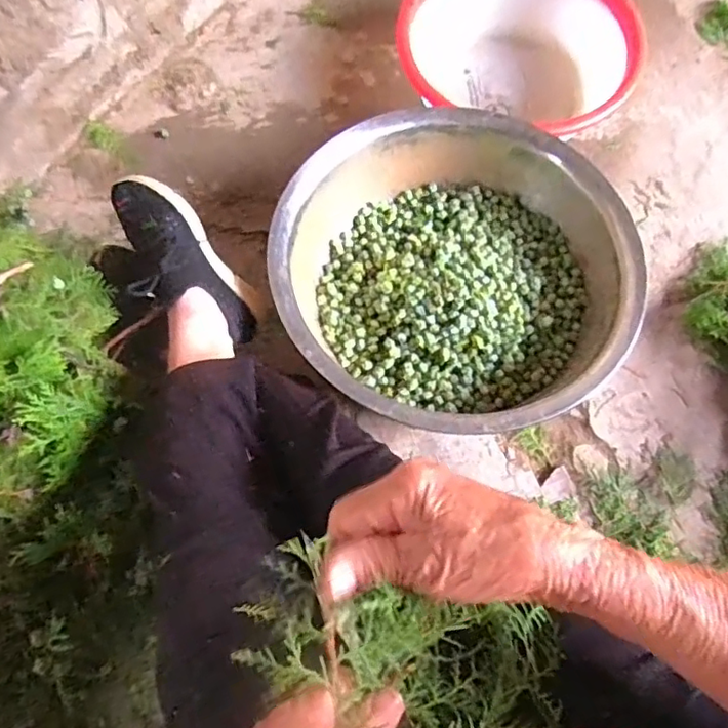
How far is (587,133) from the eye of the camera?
1001 millimetres

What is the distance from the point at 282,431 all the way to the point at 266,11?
836 millimetres

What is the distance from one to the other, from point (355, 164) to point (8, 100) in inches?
19.57

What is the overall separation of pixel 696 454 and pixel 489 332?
322 millimetres

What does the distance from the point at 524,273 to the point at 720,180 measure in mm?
395

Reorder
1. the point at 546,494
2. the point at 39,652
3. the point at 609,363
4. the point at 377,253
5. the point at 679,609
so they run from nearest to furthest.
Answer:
the point at 679,609, the point at 39,652, the point at 609,363, the point at 546,494, the point at 377,253

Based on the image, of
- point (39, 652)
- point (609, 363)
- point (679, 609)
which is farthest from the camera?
point (609, 363)

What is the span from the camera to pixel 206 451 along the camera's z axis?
56.9cm

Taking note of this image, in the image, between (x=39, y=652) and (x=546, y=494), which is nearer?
(x=39, y=652)

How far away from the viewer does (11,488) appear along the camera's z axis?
24.12 inches

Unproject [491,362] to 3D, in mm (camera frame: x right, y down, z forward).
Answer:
(164, -2, 776)

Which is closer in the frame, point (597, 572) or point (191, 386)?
point (597, 572)

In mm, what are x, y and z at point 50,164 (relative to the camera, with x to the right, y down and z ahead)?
(-478, -304, 920)

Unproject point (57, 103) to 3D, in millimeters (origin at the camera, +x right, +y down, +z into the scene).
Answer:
(-468, -399, 922)

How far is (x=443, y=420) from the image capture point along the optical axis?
0.653 meters

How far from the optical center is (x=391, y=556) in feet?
0.924

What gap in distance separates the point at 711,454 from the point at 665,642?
0.618 metres

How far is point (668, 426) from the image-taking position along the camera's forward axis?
815mm

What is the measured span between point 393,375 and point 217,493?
309 mm

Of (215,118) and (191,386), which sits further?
(215,118)

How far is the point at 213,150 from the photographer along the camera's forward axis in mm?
950

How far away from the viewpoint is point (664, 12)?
42.23 inches

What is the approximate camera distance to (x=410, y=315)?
79.5cm
